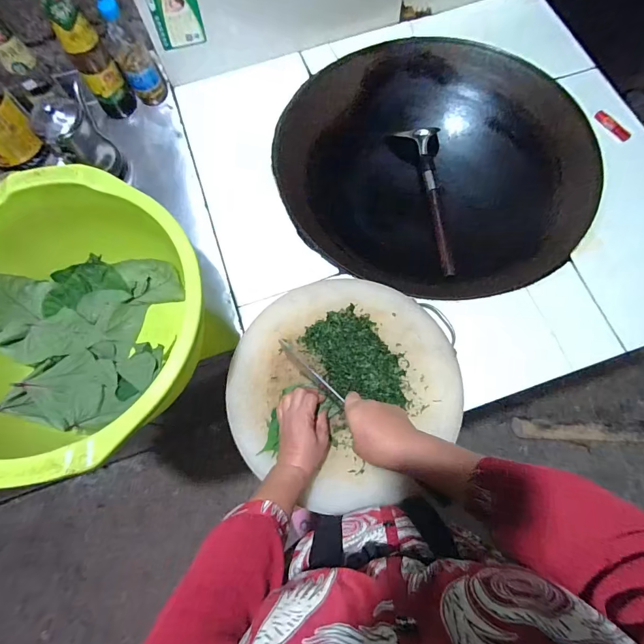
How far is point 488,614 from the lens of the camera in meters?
0.20

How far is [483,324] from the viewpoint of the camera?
690mm

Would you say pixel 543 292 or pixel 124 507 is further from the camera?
pixel 124 507

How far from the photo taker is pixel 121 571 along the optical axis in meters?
1.19

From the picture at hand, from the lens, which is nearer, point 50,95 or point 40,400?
point 40,400

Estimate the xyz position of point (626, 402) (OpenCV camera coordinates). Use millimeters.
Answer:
(1065, 283, 1285)

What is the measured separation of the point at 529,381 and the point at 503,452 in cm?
78.6

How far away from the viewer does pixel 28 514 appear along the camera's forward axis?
126.2 cm

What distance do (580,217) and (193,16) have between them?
84.9 centimetres

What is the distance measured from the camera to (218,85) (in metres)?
0.87

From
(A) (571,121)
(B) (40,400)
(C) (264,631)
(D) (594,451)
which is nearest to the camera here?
(C) (264,631)

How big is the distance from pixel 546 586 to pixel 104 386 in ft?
2.02

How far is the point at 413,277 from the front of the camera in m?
0.75

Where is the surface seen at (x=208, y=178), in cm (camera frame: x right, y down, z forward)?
(-22.9, -28.7, 76.3)

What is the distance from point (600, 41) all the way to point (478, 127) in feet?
3.58

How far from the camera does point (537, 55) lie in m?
0.85

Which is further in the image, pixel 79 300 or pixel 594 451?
pixel 594 451

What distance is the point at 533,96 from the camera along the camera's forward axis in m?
0.82

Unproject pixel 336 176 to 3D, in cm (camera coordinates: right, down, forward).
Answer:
(3.6, -34.6, 90.1)

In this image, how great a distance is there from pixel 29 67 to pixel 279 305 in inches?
23.76

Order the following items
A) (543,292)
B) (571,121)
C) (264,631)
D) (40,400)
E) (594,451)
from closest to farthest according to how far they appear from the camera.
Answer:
(264,631), (40,400), (543,292), (571,121), (594,451)

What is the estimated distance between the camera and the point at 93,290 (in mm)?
670

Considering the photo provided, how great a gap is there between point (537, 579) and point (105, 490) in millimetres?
1392
